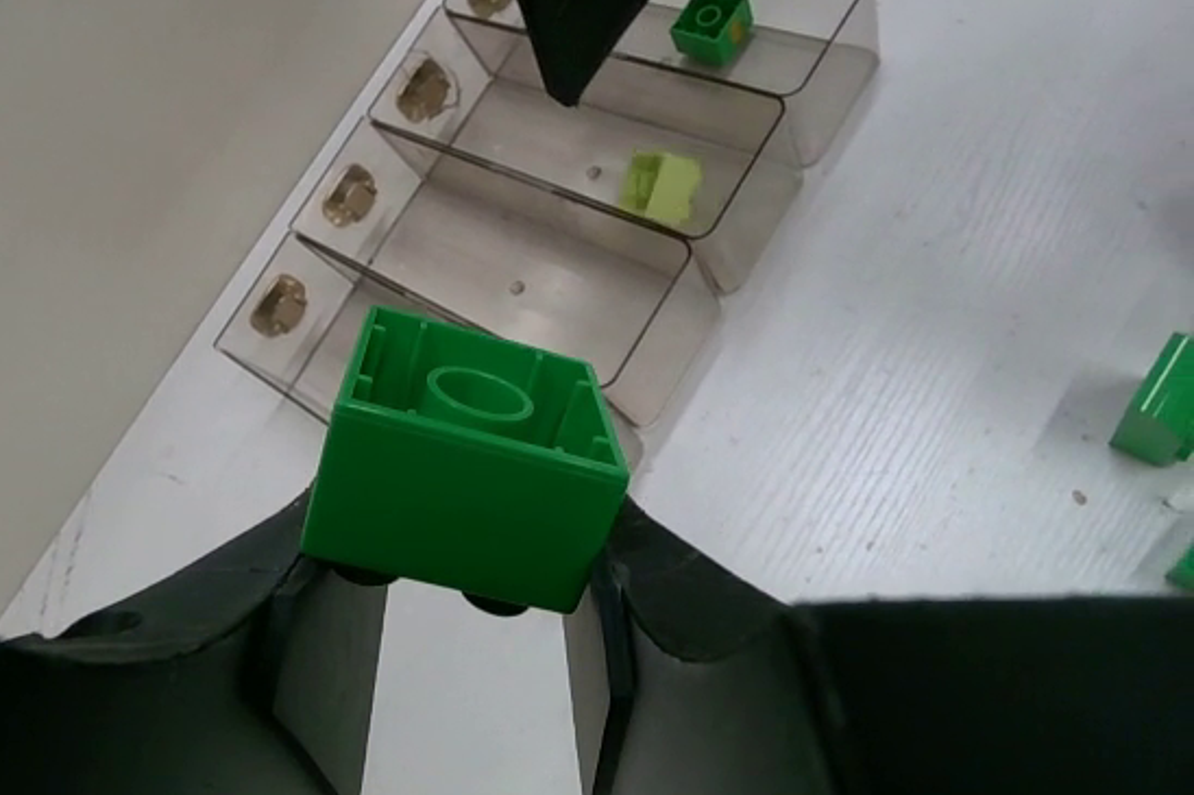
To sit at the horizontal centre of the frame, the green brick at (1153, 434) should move left.
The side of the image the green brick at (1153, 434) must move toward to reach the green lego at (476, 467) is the left.
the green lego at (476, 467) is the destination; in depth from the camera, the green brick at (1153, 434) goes closer
